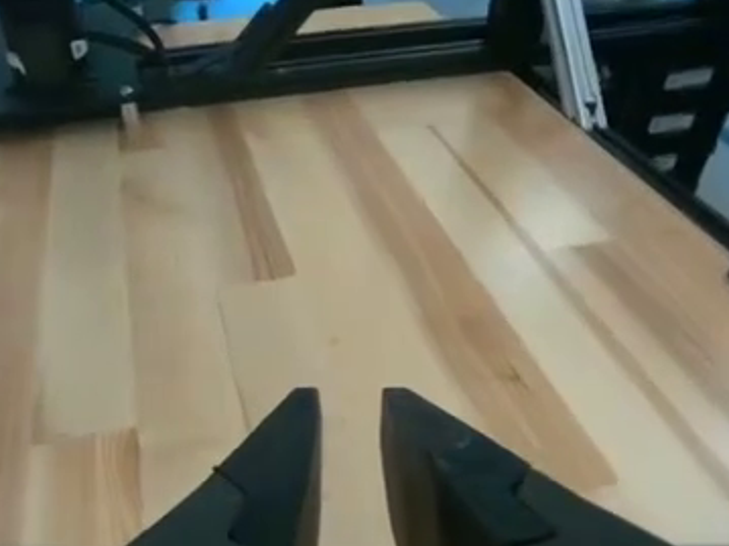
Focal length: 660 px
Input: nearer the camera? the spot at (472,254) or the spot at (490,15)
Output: The spot at (472,254).
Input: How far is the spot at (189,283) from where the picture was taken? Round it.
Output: 34 cm.
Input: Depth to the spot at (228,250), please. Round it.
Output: 36 cm.
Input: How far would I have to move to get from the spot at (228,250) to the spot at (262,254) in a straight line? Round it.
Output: 2 cm.
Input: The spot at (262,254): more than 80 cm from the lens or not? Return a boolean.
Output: False
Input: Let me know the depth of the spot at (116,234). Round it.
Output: 37 cm.
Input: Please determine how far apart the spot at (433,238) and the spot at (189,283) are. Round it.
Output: 14 cm.
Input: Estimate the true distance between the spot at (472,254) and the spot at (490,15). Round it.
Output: 27 cm.
